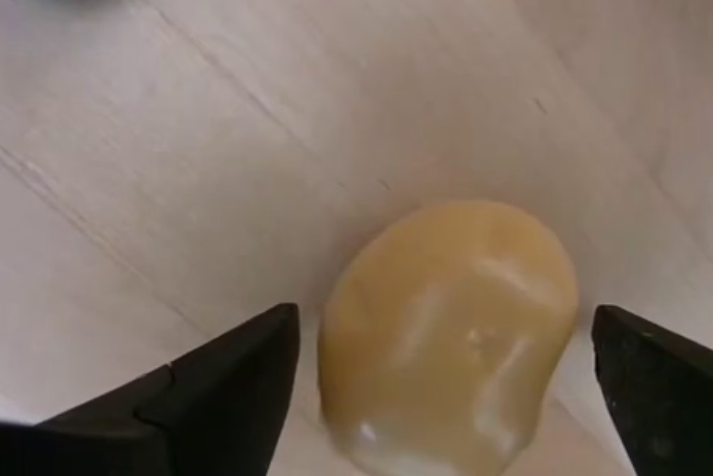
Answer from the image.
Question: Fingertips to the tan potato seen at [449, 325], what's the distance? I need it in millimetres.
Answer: 25 mm

